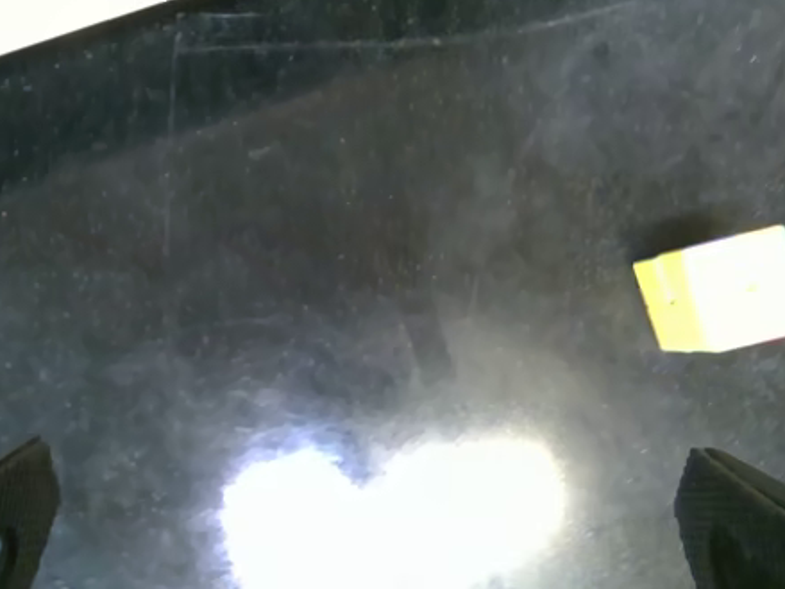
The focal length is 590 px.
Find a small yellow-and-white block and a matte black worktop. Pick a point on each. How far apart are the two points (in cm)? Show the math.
Small yellow-and-white block: at (728, 289), depth ~ 27.4 cm
Matte black worktop: at (213, 267), depth ~ 32.9 cm
Offset across the image ~ 25.3 cm
Depth offset = 32.9 - 27.4 = 5.5 cm
Distance = sqrt(offset across the image**2 + depth offset**2) = sqrt(25.3**2 + 5.5**2) = 25.9 cm
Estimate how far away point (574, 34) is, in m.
0.338
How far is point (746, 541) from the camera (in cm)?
6.9
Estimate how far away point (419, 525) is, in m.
0.312
